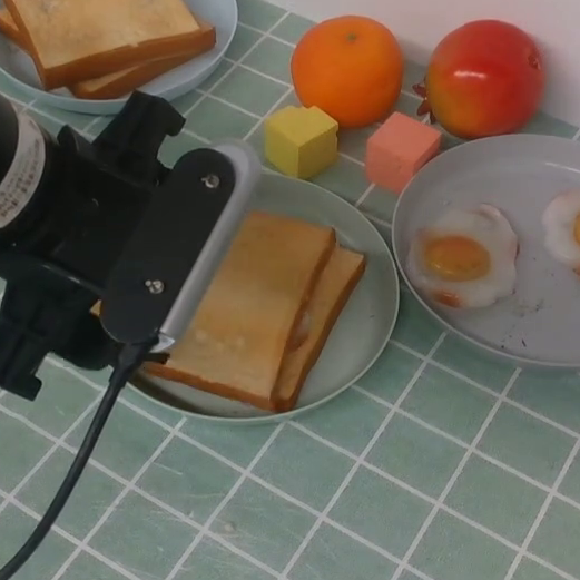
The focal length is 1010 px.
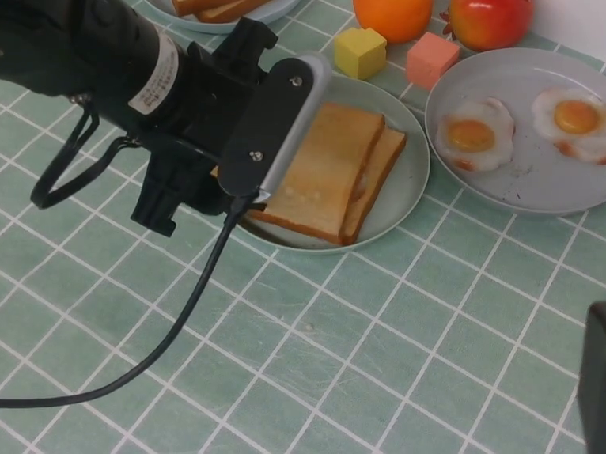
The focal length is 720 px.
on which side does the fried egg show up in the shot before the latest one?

right

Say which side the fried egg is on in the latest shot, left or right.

right

